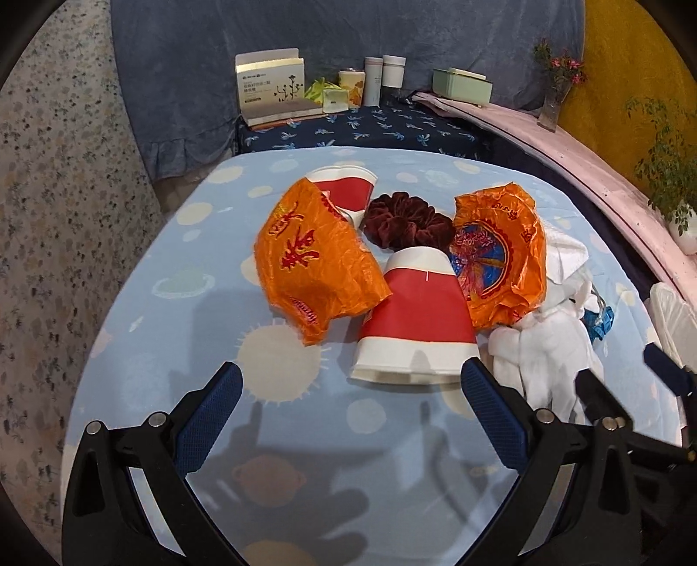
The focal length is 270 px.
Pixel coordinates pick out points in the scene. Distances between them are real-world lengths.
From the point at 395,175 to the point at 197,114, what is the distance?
0.647 meters

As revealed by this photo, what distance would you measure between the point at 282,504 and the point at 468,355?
0.476ft

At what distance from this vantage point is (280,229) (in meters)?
0.197

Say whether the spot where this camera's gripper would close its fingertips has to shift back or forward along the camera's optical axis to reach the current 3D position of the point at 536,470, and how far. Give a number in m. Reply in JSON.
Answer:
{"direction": "back", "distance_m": 0.089}

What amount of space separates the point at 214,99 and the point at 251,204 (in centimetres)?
57.9

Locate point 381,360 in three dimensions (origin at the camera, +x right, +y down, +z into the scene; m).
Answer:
(0.018, 0.044, 0.146)

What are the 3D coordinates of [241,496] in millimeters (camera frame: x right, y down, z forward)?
(-64, 126, 110)

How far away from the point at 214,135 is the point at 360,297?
0.791 m

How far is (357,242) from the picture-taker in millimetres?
163

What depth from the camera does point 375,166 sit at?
1.204 feet

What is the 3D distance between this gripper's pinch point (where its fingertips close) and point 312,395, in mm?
52

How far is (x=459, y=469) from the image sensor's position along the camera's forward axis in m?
0.125

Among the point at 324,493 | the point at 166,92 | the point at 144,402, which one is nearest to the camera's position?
the point at 324,493

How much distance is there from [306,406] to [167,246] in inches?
9.46

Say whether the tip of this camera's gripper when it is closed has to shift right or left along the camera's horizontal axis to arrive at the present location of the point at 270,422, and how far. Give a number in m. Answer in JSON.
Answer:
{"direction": "left", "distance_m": 0.049}

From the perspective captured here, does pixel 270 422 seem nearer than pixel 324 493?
No

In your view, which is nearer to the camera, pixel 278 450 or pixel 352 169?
pixel 278 450

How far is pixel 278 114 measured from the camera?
0.578 metres

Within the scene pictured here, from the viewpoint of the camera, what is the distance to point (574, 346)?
0.443 feet

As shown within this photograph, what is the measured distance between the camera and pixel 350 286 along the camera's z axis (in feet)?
0.502

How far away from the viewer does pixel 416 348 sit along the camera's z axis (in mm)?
148

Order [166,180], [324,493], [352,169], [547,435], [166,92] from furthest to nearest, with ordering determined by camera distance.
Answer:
[166,180], [166,92], [352,169], [324,493], [547,435]

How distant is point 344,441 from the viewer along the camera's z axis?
0.140m

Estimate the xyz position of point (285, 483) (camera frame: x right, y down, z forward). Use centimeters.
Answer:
(-3.7, 11.6, 11.9)

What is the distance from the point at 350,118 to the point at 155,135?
1.874 ft

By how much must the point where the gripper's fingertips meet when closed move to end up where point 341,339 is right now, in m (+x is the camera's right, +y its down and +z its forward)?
(-0.006, 0.005, 0.056)

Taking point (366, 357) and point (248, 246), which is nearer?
point (366, 357)
